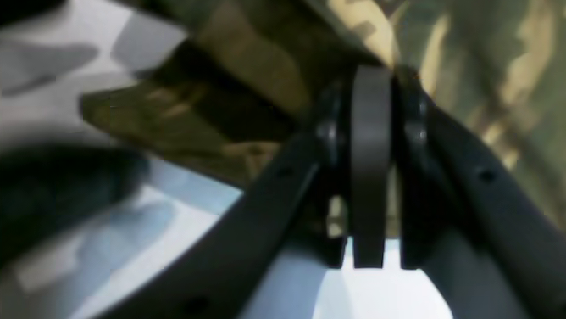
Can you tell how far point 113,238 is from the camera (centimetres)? Approximately 23.9 centimetres
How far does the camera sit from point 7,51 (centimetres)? Approximately 24.3 centimetres
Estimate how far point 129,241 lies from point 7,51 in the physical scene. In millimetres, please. Approximately 104 millimetres
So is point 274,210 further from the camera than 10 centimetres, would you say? Nope
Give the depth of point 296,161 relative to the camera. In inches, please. Approximately 3.5 inches
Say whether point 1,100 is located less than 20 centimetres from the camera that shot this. Nope
